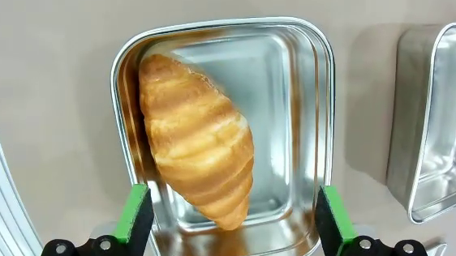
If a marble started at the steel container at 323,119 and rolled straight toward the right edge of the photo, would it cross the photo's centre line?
no
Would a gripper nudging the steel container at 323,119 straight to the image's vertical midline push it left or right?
left
